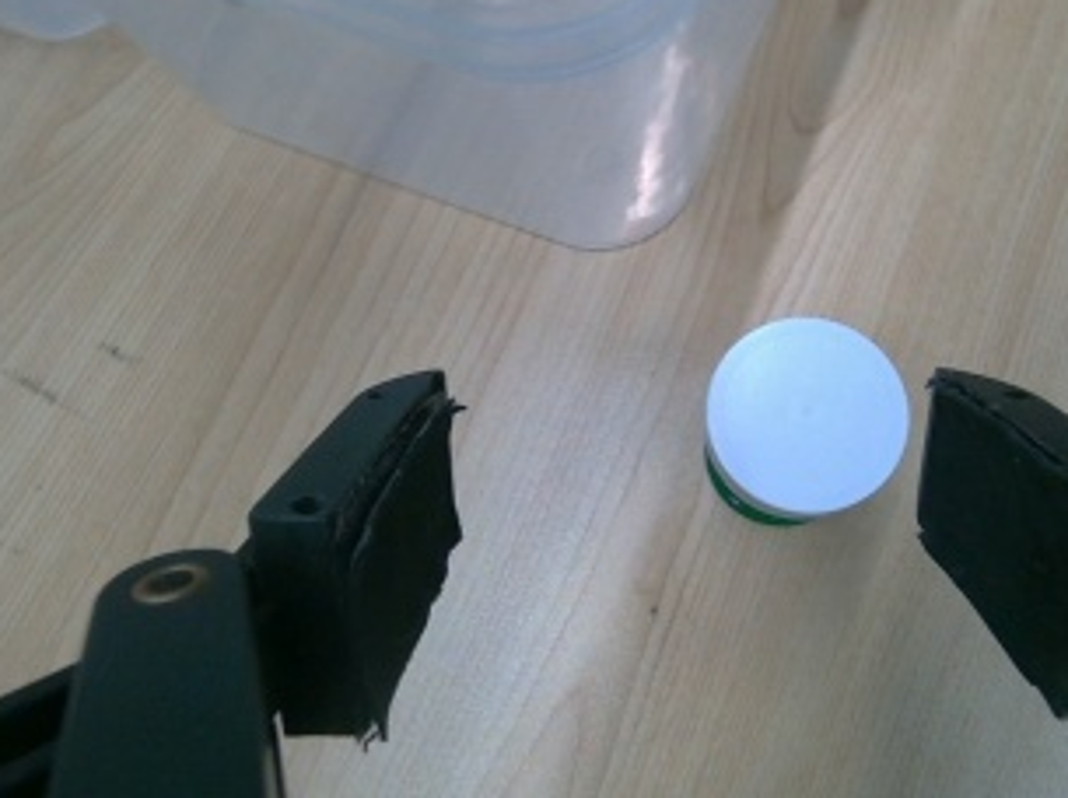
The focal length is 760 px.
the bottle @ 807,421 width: 40 mm
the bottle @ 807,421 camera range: 152 mm
